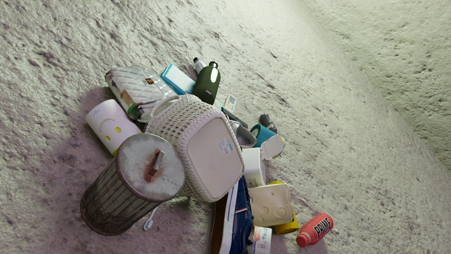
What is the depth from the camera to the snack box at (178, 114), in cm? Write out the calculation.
Edge pixels: (149, 119), (205, 111)
Real span across the line of sight ~ 15.4 cm
Span in pixels = sqrt((205 - 149)**2 + (119 - 111)**2) = 57 px
Focal length ~ 320 px
Depth = focal length * real span / span in pixels = 320 * 15.4 / 57 = 86.5 cm
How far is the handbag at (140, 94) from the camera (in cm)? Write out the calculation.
Edge pixels: (106, 73), (149, 119)
Real span across the line of sight ~ 15.8 cm
Span in pixels = sqrt((149 - 106)**2 + (119 - 73)**2) = 63 px
Depth = focal length * real span / span in pixels = 320 * 15.8 / 63 = 80.3 cm
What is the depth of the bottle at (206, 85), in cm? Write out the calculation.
Edge pixels: (214, 61), (201, 100)
Real span across the line of sight ~ 12.9 cm
Span in pixels = sqrt((214 - 201)**2 + (100 - 61)**2) = 41 px
Depth = focal length * real span / span in pixels = 320 * 12.9 / 41 = 100.7 cm
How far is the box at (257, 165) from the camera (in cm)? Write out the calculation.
Edge pixels: (279, 135), (248, 187)
Real span across the line of sight ~ 18.3 cm
Span in pixels = sqrt((279 - 248)**2 + (187 - 135)**2) = 61 px
Depth = focal length * real span / span in pixels = 320 * 18.3 / 61 = 96.0 cm
